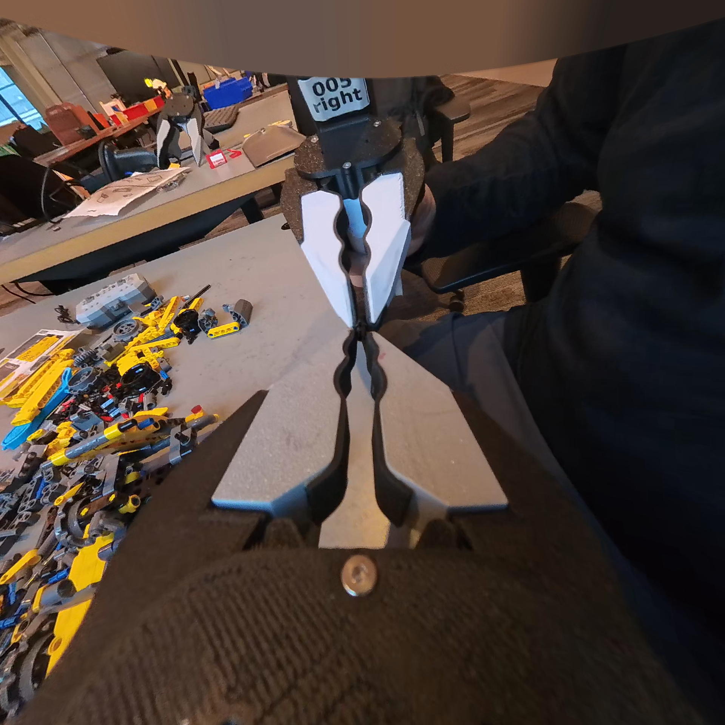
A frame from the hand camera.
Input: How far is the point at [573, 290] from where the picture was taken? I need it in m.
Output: 0.235 m
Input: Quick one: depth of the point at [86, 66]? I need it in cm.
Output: 471.0 cm
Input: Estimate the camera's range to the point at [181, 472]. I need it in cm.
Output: 7.0 cm
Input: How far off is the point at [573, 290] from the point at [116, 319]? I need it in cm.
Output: 58.4 cm
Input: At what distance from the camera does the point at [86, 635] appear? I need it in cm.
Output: 4.6 cm
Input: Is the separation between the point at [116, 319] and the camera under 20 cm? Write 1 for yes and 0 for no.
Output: 0
